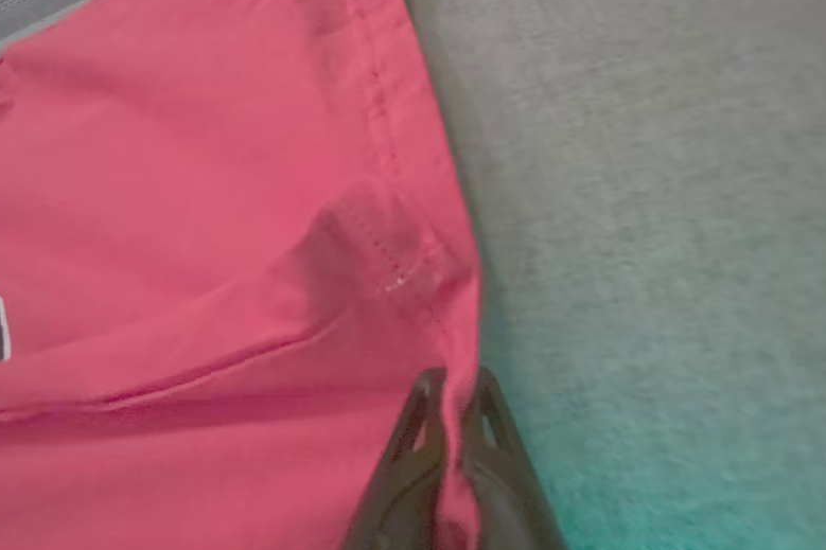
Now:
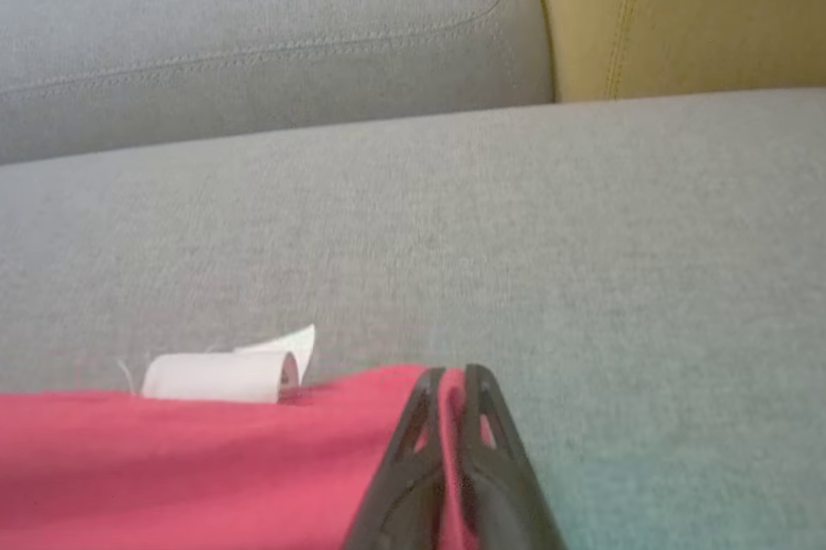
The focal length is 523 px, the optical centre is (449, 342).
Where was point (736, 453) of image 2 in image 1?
out of view
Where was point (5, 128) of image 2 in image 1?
[7, 35]
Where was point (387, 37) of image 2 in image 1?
out of view
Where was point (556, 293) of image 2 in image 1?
out of view
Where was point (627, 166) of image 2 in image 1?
out of view
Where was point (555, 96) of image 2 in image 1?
out of view
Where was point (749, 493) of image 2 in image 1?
out of view
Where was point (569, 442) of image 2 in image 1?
out of view
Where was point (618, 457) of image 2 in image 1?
out of view
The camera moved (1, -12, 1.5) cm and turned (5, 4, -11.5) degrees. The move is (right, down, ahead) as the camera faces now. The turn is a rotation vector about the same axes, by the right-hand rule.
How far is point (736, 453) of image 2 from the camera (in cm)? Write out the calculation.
Same point in image 1: out of view, so can't triangulate
Depth by eye: about 15.1 cm
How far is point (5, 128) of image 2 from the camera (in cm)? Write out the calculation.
Same point in image 1: (7, 35)
Lens distortion: too large to triangulate
Depth by eye: about 39.7 cm
